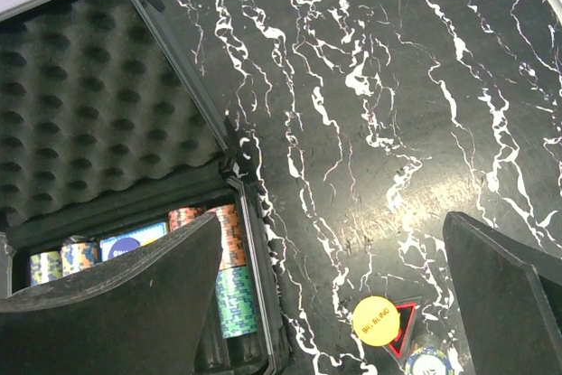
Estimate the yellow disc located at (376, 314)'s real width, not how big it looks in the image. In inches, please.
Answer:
1.9 inches
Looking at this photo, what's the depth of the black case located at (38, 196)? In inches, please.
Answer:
18.1 inches
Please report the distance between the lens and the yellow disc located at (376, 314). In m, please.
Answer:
0.400 metres
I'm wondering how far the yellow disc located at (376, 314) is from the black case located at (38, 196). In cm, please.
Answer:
41.6 centimetres
